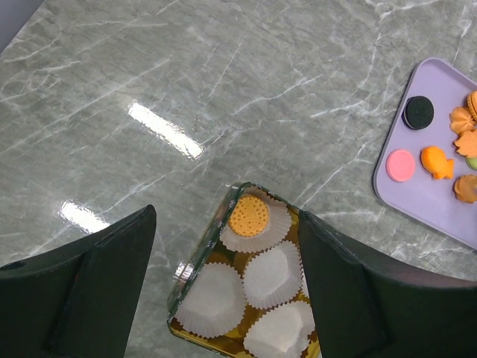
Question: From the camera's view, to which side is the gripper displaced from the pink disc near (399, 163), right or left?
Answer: Left.

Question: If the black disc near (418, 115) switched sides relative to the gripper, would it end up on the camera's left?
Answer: Yes.

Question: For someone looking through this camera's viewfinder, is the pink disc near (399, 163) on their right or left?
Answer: Right.

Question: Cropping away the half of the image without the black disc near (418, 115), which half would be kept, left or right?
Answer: Right.

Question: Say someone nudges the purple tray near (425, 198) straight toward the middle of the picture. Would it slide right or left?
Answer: Left.

